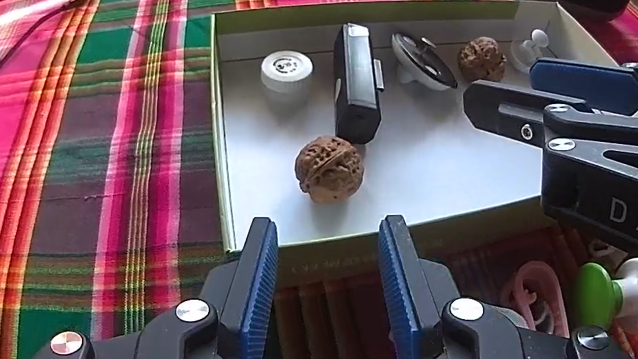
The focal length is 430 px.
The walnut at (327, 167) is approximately 0.03 m in width.
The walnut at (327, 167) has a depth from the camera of 0.17 m.
